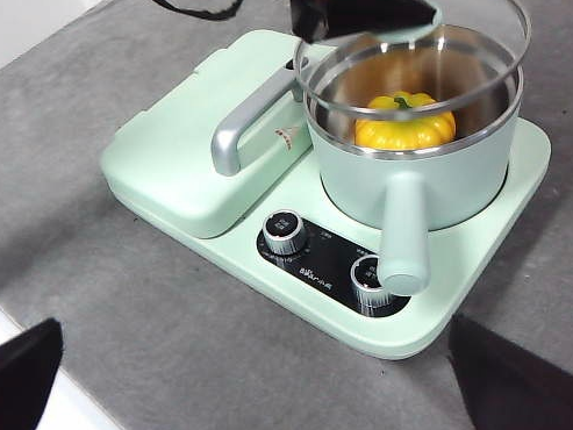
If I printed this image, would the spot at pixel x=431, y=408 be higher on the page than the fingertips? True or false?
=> False
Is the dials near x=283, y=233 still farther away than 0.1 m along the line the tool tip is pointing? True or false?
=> True
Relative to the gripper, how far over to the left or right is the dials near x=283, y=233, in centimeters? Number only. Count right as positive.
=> +2.2
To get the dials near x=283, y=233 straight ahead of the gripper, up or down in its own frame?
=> down
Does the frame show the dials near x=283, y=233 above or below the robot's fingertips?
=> Above
